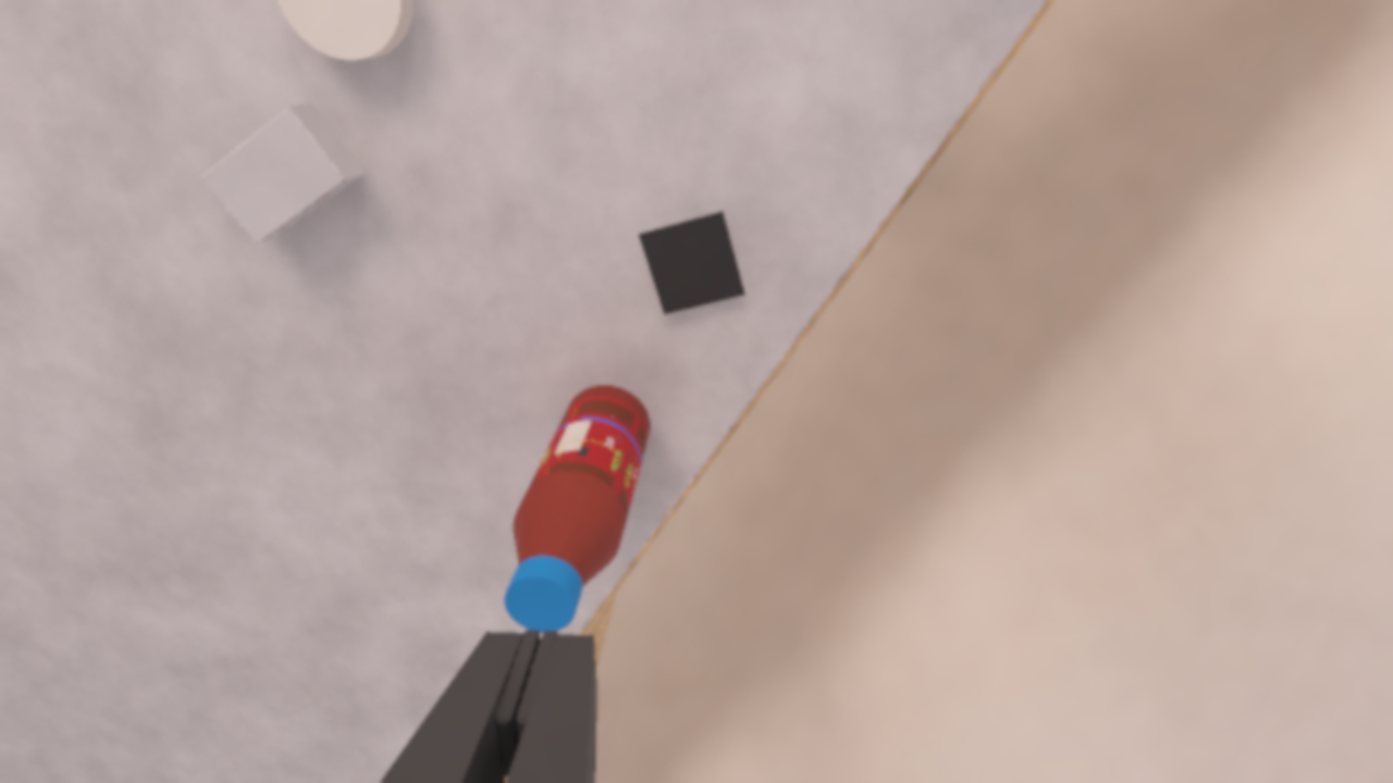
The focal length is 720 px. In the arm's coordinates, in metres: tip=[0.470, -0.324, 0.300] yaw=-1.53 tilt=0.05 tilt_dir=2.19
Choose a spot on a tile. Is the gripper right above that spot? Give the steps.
Tile: at (693, 264)
Where the gripper would land: (689, 226)
Offset right in the image: about 0.002 m
Offset up in the image: about -0.020 m
Image right, in the arm's axes = (cos(yaw), sin(yaw)) = (cos(-1.53), sin(-1.53)) = (0.041, -0.999)
Image up, in the arm's axes = (-sin(yaw), cos(yaw)) = (0.999, 0.041)
Move = offset right * image right + offset up * image up = 0.002 * (0.041, -0.999) + (-0.020) * (0.999, 0.041) = (-0.020, -0.003) m
Goal = tip + move = (0.470, -0.324) + (-0.020, -0.003) = (0.450, -0.327) m
Distance to move = sqrt((-0.020)^2 + (-0.003)^2) = 0.02022 m
Lined up (within 0.02 m)? 0.02022 >= 0.02, so no
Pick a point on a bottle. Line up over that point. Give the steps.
Bottle: at (577, 505)
Where the gripper would land: (689, 226)
Offset right in the image: about -0.040 m
Offset up in the image: about -0.099 m
Image right, in the arm's axes = (cos(yaw), sin(yaw)) = (cos(-1.53), sin(-1.53)) = (0.041, -0.999)
Image up, in the arm's axes = (-sin(yaw), cos(yaw)) = (0.999, 0.041)
Move = offset right * image right + offset up * image up = -0.040 * (0.041, -0.999) + (-0.099) * (0.999, 0.041) = (-0.101, 0.036) m
Goal = tip + move = (0.470, -0.324) + (-0.101, 0.036) = (0.369, -0.288) m
Distance to move = sqrt((-0.101)^2 + 0.036^2) = 0.107 m
Already lined up (within 0.02 m)? 0.107 >= 0.02, so no
